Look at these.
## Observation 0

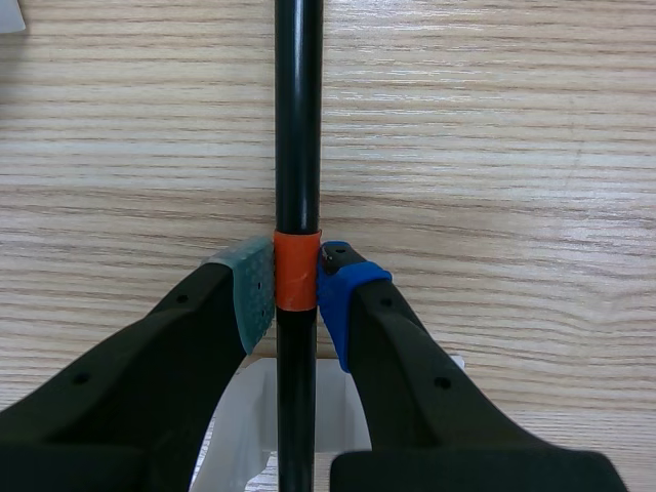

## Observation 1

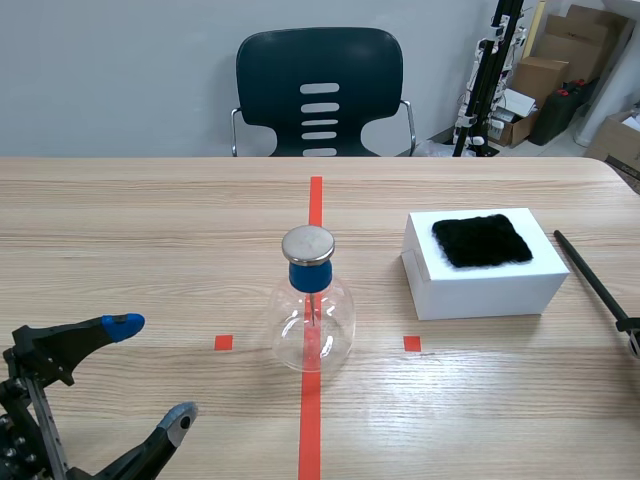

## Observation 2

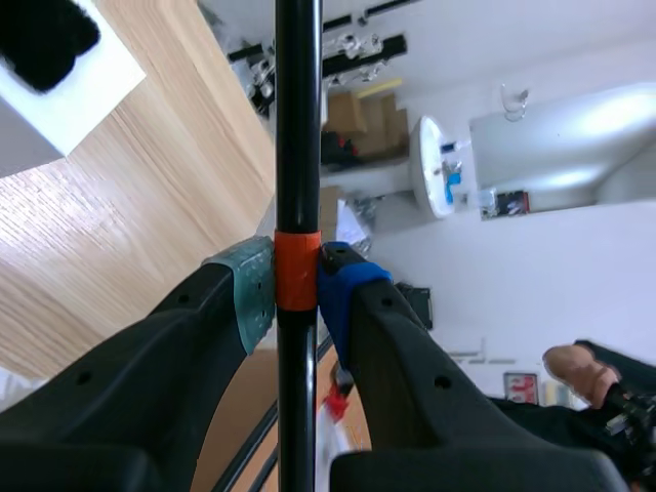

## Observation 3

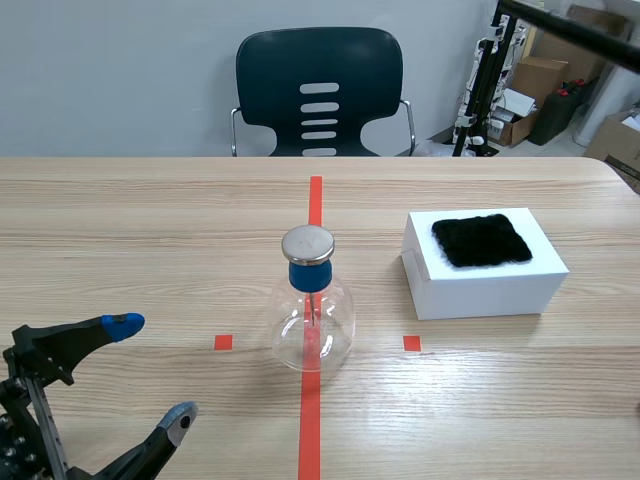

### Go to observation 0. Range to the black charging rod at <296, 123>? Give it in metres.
0.097 metres

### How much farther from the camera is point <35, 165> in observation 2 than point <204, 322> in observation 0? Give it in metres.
0.185 metres

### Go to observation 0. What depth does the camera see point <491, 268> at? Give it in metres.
0.137 metres

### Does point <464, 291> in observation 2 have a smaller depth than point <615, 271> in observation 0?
no

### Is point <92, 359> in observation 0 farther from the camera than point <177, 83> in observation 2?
no

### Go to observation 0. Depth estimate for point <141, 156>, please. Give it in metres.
0.126 metres

